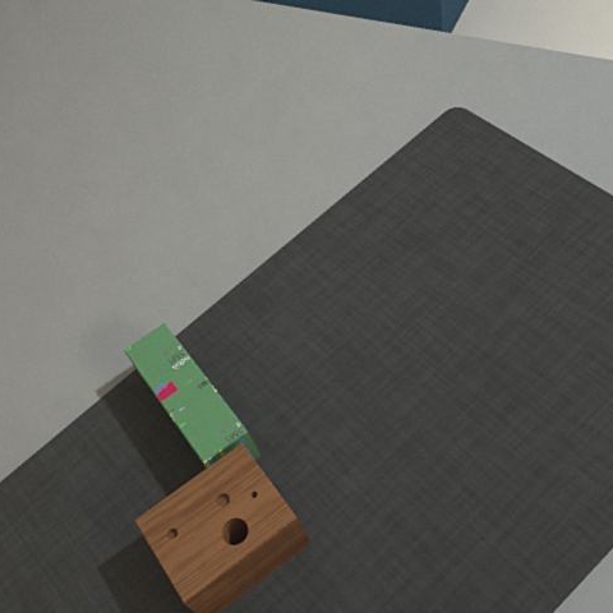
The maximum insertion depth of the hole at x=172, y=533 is 4 millimetres.
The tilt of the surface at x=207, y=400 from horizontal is 0°.
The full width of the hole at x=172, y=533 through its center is 6 millimetres.
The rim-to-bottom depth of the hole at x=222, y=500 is 4 millimetres.
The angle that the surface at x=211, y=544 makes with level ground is 0°.
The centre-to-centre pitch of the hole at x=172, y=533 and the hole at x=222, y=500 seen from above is 35 millimetres.
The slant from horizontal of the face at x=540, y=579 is 0°.
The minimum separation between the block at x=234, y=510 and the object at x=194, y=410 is 8 millimetres.
